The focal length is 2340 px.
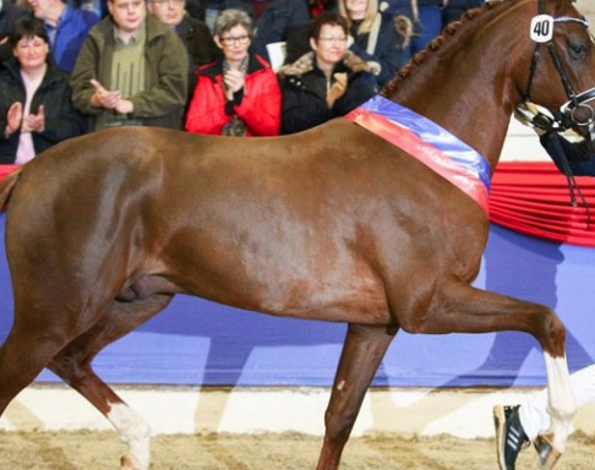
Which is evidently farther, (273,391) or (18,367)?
(273,391)

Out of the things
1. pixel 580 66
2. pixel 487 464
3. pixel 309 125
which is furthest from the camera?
pixel 309 125

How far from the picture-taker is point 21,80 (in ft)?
45.2

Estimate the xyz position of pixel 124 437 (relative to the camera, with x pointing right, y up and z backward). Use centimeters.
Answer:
(-69, -81, -935)

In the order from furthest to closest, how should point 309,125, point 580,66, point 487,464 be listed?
point 309,125 > point 487,464 > point 580,66

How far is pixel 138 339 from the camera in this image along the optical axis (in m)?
12.0

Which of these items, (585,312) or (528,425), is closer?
(528,425)

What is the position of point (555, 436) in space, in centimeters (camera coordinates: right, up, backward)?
(91, -71, -829)

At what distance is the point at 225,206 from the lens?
857 centimetres

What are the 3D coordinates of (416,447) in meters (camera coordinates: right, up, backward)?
(0.58, -1.03, -11.34)

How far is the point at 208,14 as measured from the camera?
15336 mm

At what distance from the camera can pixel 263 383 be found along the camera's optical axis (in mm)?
11985

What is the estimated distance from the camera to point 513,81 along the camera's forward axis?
8577 mm

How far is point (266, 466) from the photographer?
35.1 ft

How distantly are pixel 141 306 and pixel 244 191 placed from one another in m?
1.25

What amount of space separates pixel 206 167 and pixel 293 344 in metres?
3.35

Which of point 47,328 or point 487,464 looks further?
point 487,464

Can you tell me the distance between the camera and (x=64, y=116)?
45.0ft

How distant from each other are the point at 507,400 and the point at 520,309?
3672 millimetres

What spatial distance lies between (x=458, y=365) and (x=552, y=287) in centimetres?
62

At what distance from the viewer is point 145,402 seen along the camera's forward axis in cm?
1198

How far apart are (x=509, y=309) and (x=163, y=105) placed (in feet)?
18.0

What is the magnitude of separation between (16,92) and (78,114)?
0.39 m
